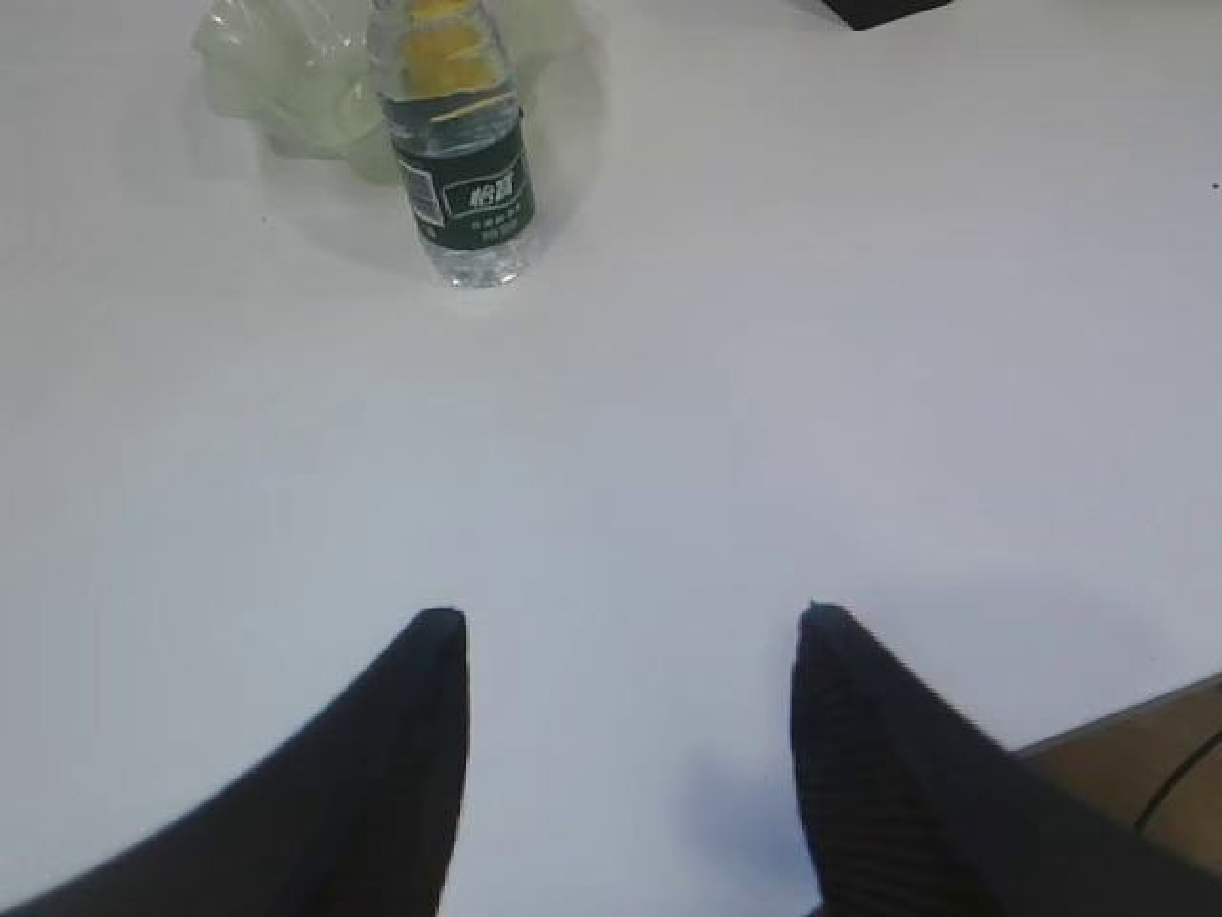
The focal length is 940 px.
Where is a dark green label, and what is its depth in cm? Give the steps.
Location: (472, 201)
Edge pixels: (409, 203), (529, 181)
Apparent size = √((529 - 409)² + (203 - 181)²) = 122 px
Actual size ≈ 5.6 cm
Distance = focal length · actual size / apparent size = 940 · 5.6 / 122 = 43.1 cm
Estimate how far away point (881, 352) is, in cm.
42.7
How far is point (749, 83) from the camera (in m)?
0.56
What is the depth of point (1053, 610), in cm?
34.8
